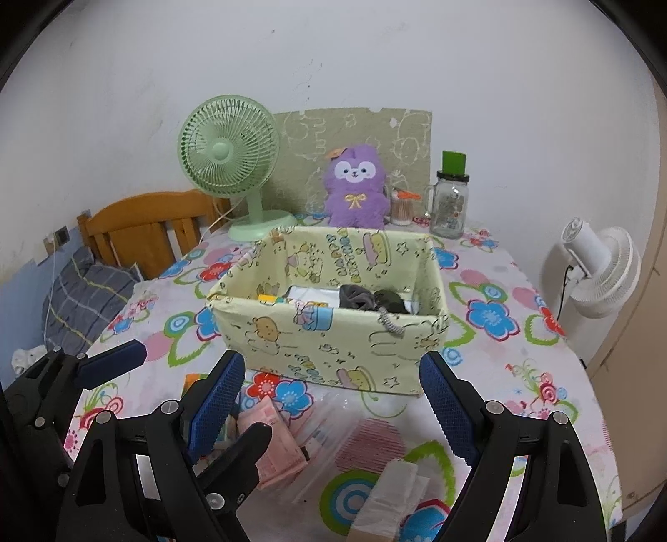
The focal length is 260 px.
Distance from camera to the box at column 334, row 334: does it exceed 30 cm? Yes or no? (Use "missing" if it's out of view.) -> No
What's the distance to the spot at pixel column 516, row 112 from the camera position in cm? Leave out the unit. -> 41.6
